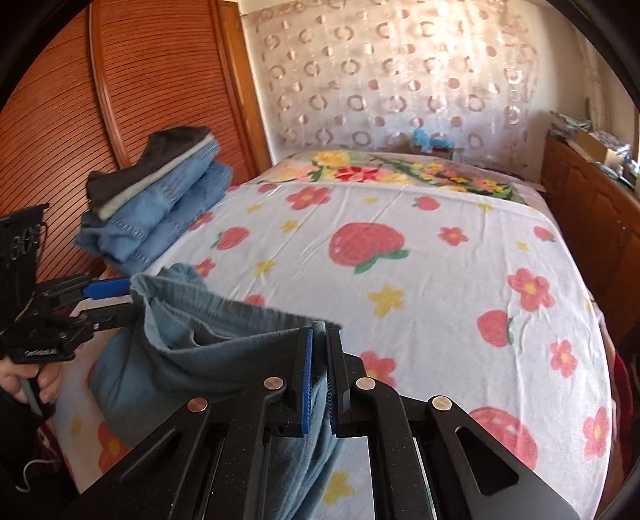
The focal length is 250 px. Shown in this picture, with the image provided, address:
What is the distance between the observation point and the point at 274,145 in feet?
6.974

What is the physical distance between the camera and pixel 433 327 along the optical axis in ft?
0.587

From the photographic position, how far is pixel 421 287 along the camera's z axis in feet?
0.688

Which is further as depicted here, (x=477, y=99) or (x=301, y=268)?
(x=477, y=99)

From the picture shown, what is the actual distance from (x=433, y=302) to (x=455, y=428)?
0.498ft

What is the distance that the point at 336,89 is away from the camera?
5.153ft

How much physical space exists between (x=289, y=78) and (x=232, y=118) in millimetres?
925

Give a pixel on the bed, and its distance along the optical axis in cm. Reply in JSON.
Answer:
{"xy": [400, 259], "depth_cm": 23.8}

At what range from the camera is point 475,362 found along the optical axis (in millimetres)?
151

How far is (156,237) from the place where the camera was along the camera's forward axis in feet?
1.057

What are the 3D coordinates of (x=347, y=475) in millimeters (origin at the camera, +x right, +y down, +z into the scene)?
(19, 113, 118)

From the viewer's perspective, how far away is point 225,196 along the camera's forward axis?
44.0 centimetres

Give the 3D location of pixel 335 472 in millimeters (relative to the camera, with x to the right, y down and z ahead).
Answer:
(12, 112, 120)

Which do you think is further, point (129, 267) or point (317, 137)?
point (317, 137)

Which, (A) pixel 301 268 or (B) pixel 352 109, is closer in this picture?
(A) pixel 301 268

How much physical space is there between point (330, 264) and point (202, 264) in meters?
0.156

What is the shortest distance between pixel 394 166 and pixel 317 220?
1.109 m

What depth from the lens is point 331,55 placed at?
53.79 inches
